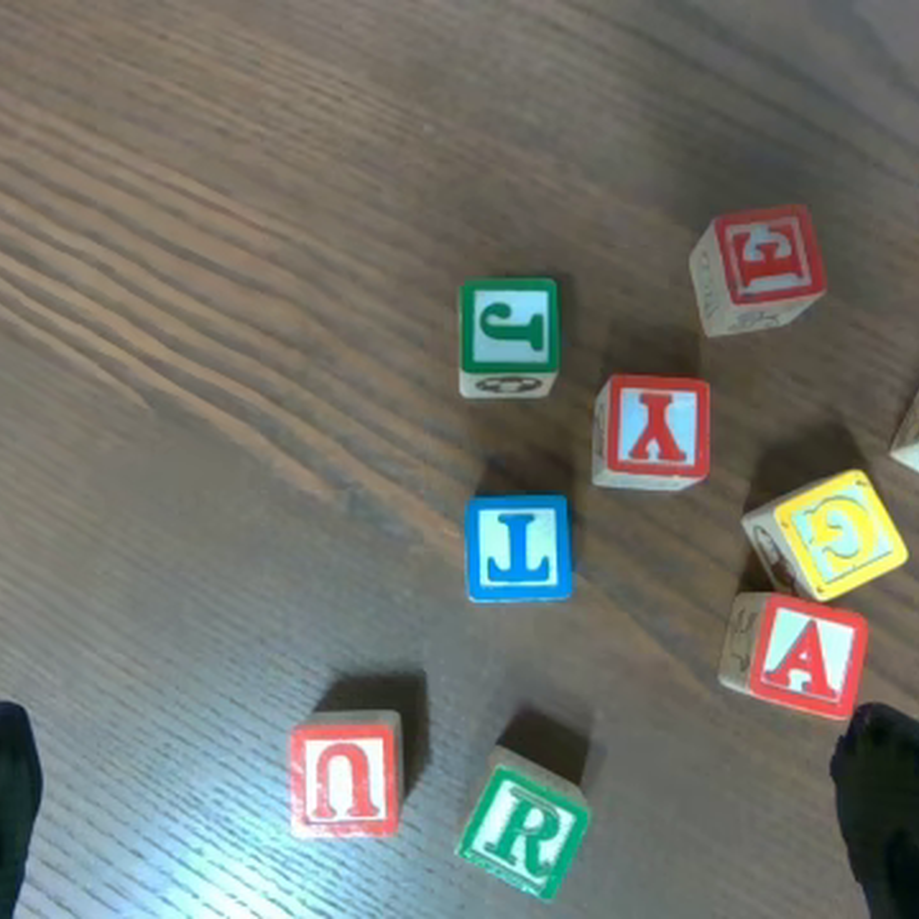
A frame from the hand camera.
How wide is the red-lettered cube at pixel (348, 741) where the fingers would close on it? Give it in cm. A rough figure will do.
3 cm.

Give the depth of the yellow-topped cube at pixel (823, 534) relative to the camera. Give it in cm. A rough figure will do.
24 cm.

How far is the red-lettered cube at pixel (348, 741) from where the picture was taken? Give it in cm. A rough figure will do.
24 cm.

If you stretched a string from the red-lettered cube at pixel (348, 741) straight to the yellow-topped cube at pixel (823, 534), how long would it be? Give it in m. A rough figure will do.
0.15 m.

